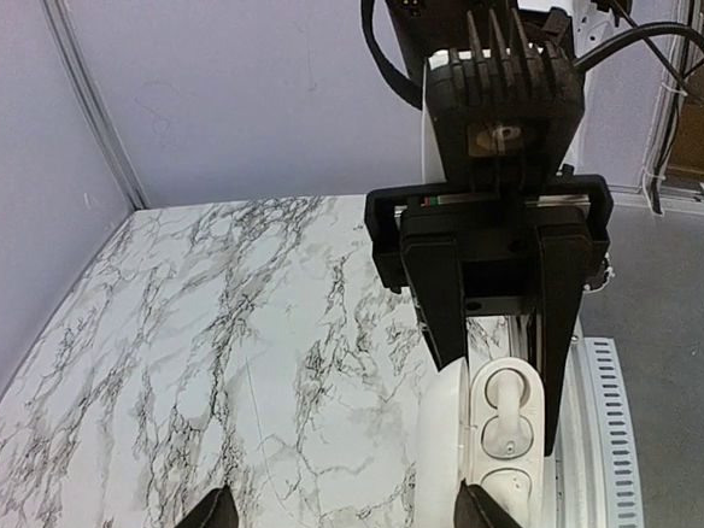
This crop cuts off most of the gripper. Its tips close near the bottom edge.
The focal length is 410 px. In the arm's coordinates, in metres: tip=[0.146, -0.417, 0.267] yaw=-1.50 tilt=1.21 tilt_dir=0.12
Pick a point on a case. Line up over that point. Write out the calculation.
Case: pixel (491, 447)
Going straight down, the gripper lands: below the image
Offset right in the image ~ 0.042 m
Offset up in the image ~ 0.018 m
Image right, in the arm's axes = (cos(yaw), sin(yaw)) = (cos(-1.50), sin(-1.50)) = (0.071, -0.997)
Image up, in the arm's axes = (-sin(yaw), cos(yaw)) = (0.997, 0.071)
Move = offset right * image right + offset up * image up = 0.042 * (0.071, -0.997) + 0.018 * (0.997, 0.071) = (0.021, -0.041) m
New position = tip + move = (0.146, -0.417) + (0.021, -0.041) = (0.167, -0.458) m
Distance to move = sqrt(0.021**2 + (-0.041)**2) = 0.046 m
Lined up before the move (within 0.02 m)? 0.046 >= 0.02, so no
